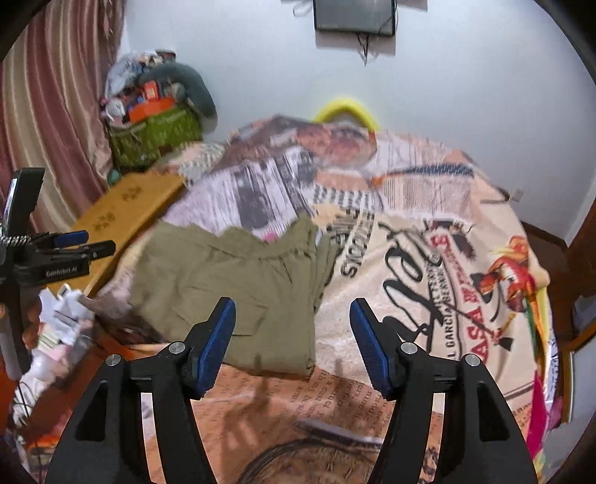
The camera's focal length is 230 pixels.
the yellow pillow at x=346, y=108 camera distance (cm) ... 106
distance from camera to the point at x=377, y=403 (cm) ... 18
the point at x=250, y=293 → the point at x=206, y=85 length (cm) ... 153
the point at x=165, y=309 depth value (cm) ... 26
the point at x=250, y=293 depth estimate (cm) ... 25
the yellow pillow at x=346, y=108 to the point at x=210, y=423 dist (cm) ... 133
deeper of the point at x=206, y=85 and the point at x=178, y=317 ... point at x=206, y=85
closer to viewer the point at x=336, y=230 vs the point at x=210, y=423 ... point at x=210, y=423
